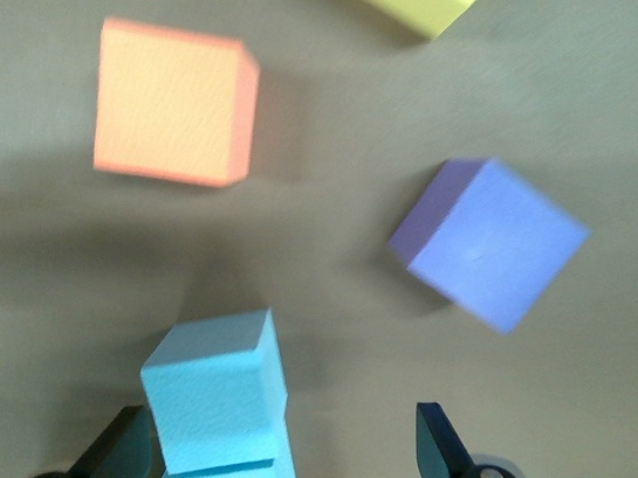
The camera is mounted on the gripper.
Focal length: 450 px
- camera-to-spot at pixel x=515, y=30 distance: 24.8 centimeters
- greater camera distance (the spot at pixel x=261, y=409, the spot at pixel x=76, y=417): the spot at pixel x=76, y=417
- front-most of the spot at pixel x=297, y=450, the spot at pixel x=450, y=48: the spot at pixel x=450, y=48
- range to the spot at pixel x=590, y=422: 29.0 centimeters
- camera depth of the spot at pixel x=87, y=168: 26.0 centimeters
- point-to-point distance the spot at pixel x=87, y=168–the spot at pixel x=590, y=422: 34.9 centimeters
